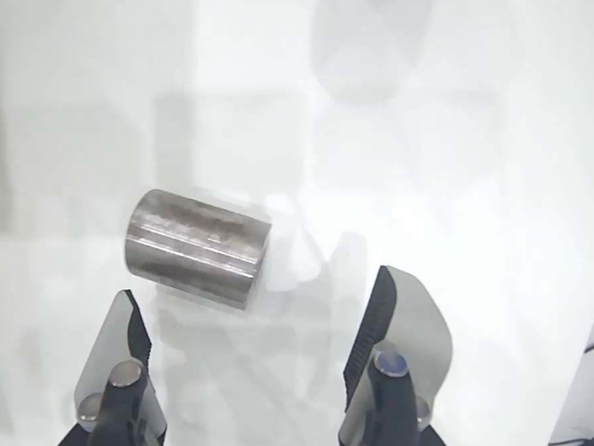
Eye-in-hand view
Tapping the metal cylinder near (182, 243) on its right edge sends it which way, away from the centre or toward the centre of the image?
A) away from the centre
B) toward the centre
A) away from the centre
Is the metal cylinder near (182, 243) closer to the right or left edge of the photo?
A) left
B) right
A) left
